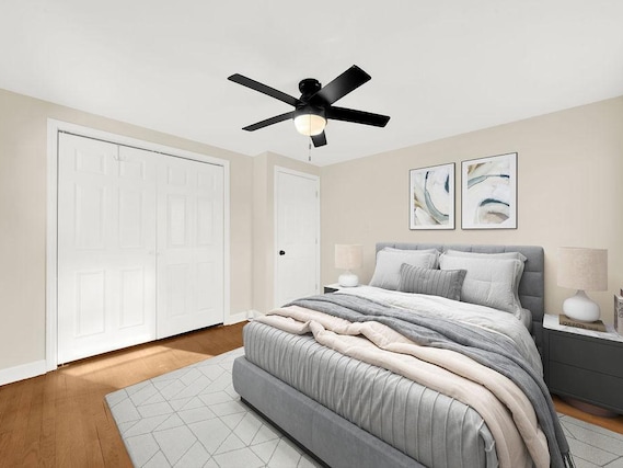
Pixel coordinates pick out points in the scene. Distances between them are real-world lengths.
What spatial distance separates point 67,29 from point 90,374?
270 centimetres

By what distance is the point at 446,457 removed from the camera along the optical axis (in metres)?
1.08

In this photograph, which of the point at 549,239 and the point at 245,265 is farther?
the point at 245,265

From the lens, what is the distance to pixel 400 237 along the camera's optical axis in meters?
3.77

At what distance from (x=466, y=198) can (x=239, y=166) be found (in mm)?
2980

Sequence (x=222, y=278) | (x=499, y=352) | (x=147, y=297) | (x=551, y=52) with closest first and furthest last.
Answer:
1. (x=499, y=352)
2. (x=551, y=52)
3. (x=147, y=297)
4. (x=222, y=278)

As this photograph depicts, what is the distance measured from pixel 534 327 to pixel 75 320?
4.32 m

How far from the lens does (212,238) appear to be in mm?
3878

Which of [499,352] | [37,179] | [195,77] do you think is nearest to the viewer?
[499,352]

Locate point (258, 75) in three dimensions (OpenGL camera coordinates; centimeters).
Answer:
(-38, 117, -214)

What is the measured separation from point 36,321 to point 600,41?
471 centimetres

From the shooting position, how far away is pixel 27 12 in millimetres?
1622

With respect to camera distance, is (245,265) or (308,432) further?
(245,265)

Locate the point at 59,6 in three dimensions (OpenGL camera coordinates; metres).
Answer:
(-1.33, 1.21, -1.57)

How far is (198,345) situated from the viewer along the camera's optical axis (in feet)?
10.9

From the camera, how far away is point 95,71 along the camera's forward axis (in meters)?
2.18

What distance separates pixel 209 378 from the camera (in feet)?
8.38

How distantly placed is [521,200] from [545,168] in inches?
13.6

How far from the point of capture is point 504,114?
2716 millimetres

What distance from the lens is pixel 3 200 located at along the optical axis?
2.48m

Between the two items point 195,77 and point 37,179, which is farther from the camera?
point 37,179

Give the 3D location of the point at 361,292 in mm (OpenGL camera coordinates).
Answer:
(509, -580, -2855)

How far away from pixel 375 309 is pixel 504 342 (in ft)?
2.61
